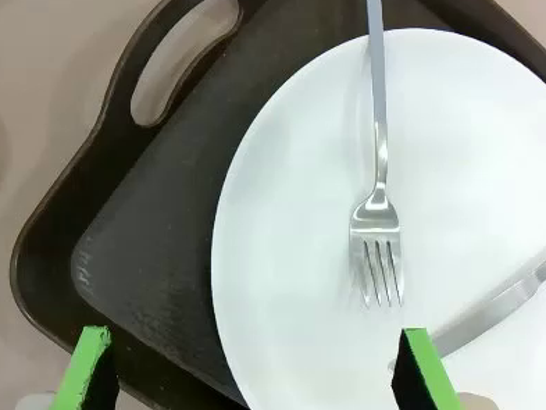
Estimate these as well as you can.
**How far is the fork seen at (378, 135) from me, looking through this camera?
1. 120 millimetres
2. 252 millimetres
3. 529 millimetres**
2

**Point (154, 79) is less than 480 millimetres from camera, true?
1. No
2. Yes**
2

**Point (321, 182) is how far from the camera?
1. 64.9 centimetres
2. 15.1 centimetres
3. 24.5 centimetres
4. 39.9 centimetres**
3

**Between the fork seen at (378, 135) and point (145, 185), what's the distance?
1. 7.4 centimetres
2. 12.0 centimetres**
2

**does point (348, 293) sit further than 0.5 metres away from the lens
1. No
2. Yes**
1

